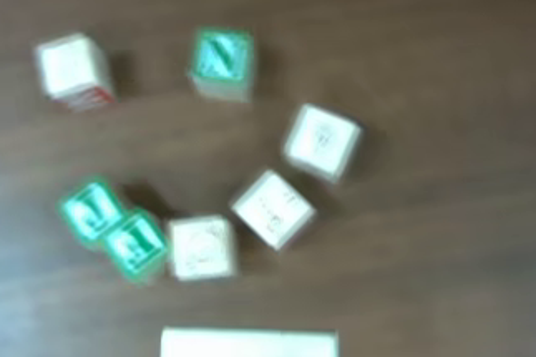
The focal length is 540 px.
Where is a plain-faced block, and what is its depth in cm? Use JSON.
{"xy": [204, 259], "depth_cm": 28.6}
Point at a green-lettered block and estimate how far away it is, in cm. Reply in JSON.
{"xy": [93, 210], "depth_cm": 29.6}
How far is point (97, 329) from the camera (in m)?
0.318
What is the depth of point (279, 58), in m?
0.326
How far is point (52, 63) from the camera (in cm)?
30.8
